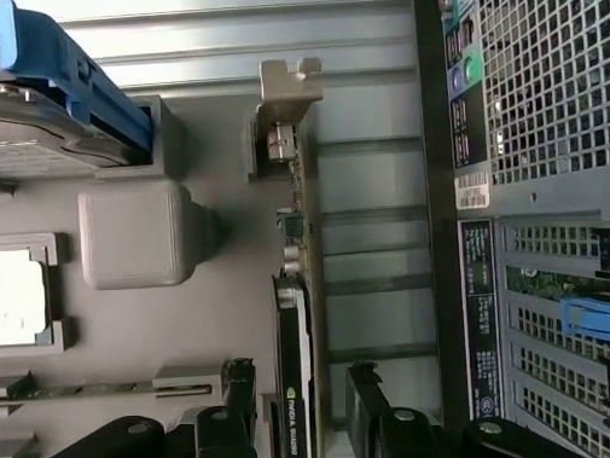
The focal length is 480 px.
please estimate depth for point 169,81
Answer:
Looks like 27.1 cm.
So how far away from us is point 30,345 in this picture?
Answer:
Maybe 24.4 cm.
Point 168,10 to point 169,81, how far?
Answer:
It comes to 4.1 cm.
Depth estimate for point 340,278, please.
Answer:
Close to 27.9 cm.
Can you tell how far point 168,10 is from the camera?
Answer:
Estimated at 27.1 cm.
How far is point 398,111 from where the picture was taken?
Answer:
27.9 cm or so.
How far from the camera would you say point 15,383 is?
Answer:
The camera is 24.0 cm from point 15,383.
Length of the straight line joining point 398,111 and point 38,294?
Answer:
Around 22.4 cm.
